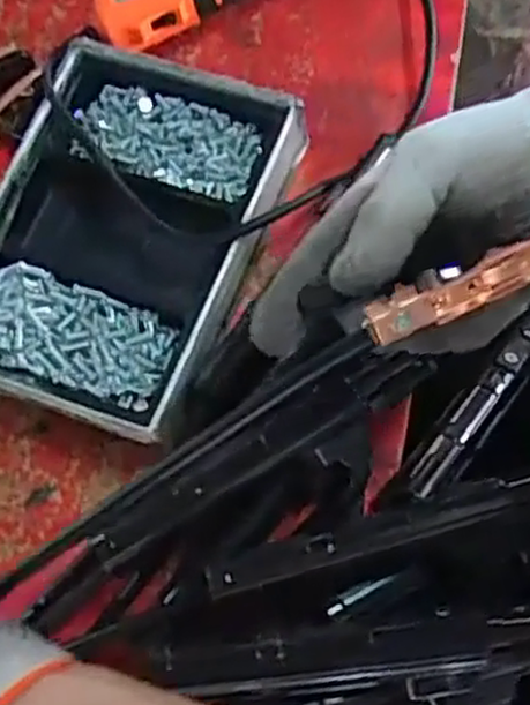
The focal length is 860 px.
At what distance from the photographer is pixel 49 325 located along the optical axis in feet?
1.64

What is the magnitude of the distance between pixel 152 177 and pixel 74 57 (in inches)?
3.82

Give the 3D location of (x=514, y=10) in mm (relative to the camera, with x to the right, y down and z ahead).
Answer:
(332, -453, 1134)

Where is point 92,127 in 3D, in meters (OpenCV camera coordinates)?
(-0.107, -0.141, 0.551)

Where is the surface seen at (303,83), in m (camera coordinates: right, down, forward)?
(0.026, -0.179, 0.578)

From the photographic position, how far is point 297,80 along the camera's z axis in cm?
57.8

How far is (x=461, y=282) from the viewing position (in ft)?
1.10

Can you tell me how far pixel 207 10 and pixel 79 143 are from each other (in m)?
0.14

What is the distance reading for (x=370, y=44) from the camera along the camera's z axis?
578mm

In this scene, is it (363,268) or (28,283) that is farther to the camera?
(28,283)

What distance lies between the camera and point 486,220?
0.35m

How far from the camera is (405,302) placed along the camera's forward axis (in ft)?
1.09

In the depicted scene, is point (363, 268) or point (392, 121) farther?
point (392, 121)

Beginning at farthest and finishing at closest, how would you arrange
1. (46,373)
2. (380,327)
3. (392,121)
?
1. (392,121)
2. (46,373)
3. (380,327)

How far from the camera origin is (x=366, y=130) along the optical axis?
1.850 ft

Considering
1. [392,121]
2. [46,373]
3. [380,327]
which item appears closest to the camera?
[380,327]

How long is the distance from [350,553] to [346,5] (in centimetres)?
37.5

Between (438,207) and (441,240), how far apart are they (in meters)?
0.01

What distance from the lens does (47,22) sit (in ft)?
2.02

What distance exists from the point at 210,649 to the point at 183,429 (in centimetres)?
11.6

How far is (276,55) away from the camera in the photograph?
582mm

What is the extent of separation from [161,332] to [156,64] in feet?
0.57
